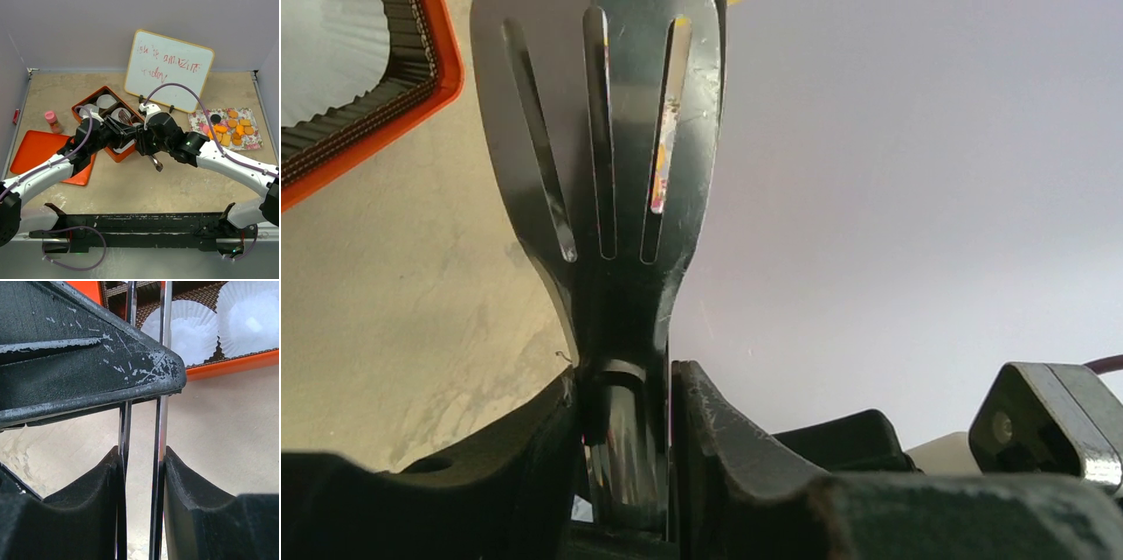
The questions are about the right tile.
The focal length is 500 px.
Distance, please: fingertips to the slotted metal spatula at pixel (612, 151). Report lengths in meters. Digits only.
0.072
